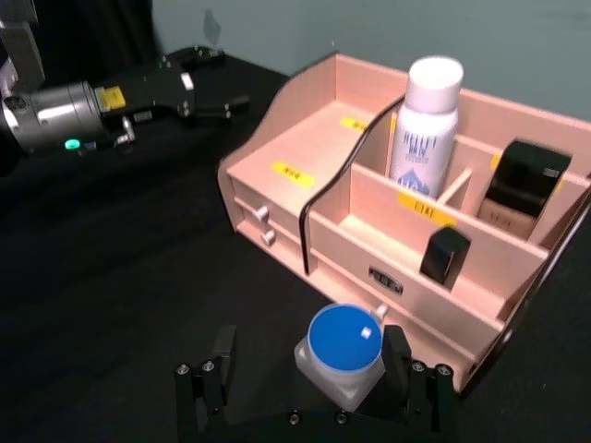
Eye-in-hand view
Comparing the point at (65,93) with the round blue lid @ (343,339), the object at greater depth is the point at (65,93).
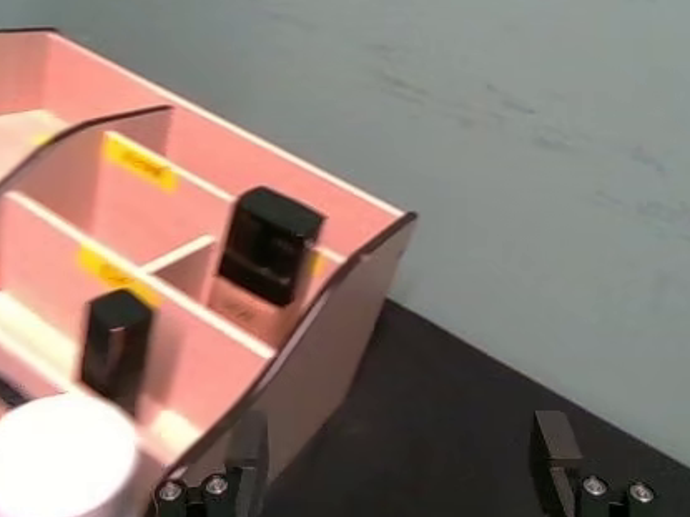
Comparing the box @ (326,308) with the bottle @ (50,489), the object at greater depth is the box.
